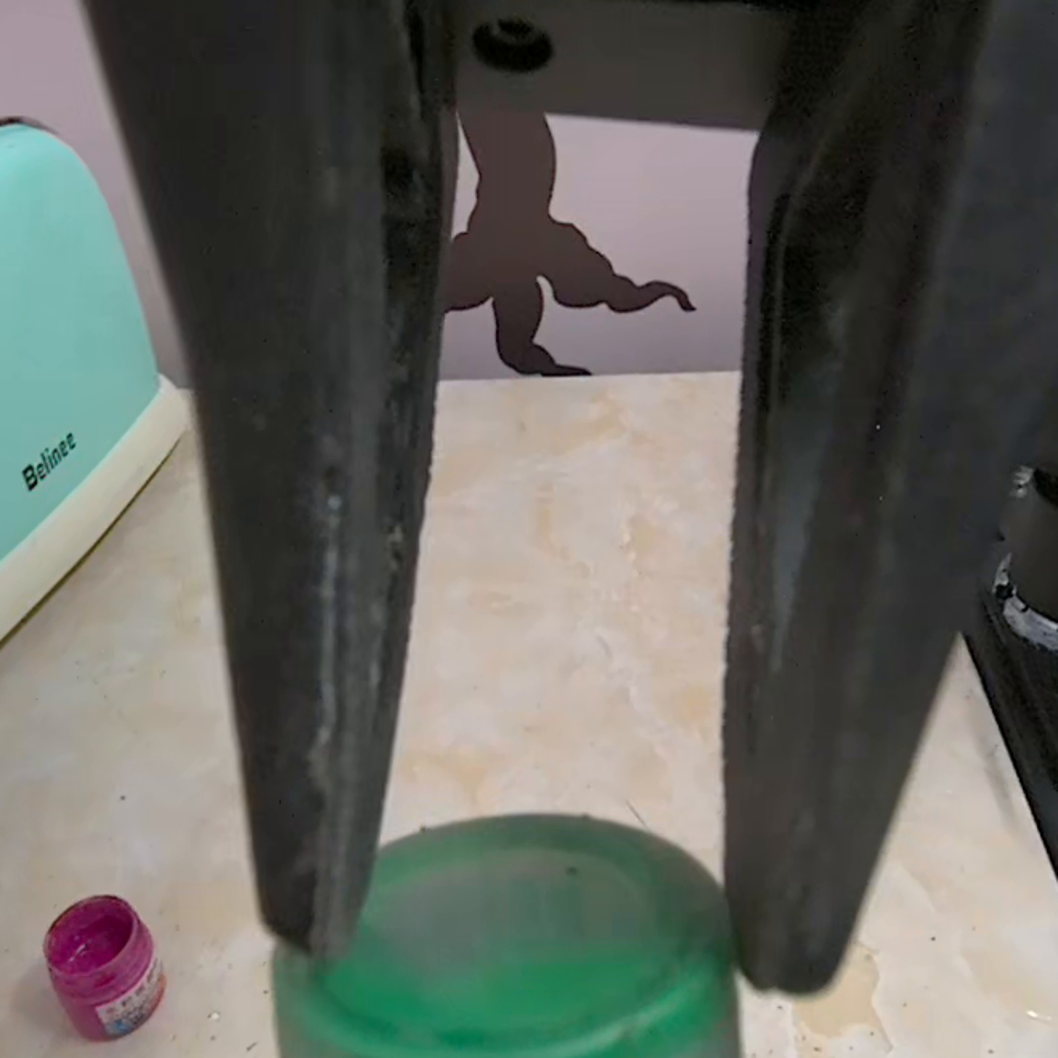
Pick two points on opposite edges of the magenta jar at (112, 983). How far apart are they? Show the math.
Actual size ≈ 4.4 cm
Edges: (74, 904), (135, 1028)
Size in pixels = √((135 − 74)² + (1028 − 904)²) = 138 px
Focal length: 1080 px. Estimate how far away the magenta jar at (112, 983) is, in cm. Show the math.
Depth = focal length × actual size / size in pixels = 1080 × 4.4 / 138 = 34.4 cm
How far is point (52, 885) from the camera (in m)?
0.416
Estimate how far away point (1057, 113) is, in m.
0.054
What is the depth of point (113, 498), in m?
0.593
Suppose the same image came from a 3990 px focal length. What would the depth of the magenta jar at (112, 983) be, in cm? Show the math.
Depth = focal length × actual size / size in pixels = 3990 × 4.4 / 138 = 127.2 cm
